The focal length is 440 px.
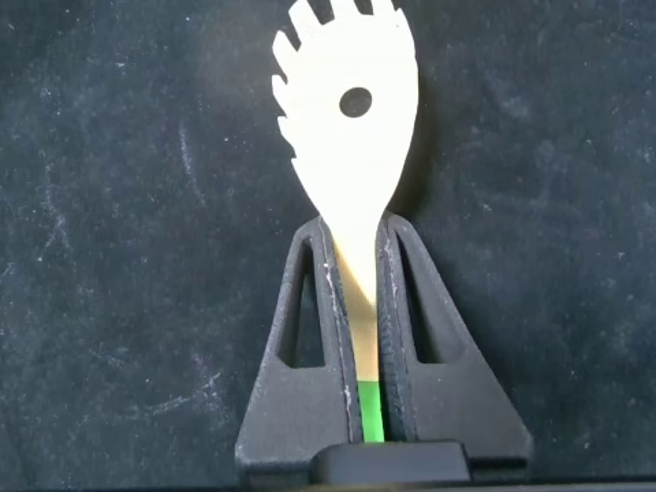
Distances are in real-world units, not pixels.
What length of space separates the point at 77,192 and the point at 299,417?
9.6 cm

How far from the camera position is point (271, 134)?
12.9cm

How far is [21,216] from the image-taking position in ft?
0.409

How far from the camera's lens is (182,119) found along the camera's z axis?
5.09 inches

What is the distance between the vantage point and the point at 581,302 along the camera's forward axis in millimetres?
127

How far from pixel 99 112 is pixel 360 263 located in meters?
0.090

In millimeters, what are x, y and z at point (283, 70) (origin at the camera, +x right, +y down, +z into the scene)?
(-12, -49, 121)

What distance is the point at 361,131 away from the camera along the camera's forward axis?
0.117 m

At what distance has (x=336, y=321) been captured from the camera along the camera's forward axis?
3.69 inches

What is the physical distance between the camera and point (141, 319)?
0.123 meters

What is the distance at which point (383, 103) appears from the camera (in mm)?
116

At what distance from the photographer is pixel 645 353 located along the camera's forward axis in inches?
4.95

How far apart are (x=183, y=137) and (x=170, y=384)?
71 mm

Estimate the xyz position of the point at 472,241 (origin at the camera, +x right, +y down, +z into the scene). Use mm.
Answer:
(41, -1, 128)

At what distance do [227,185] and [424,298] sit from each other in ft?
0.214

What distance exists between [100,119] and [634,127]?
0.159 meters

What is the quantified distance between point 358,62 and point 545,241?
73 millimetres

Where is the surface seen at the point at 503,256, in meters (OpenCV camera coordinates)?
(0.050, 0.003, 0.128)
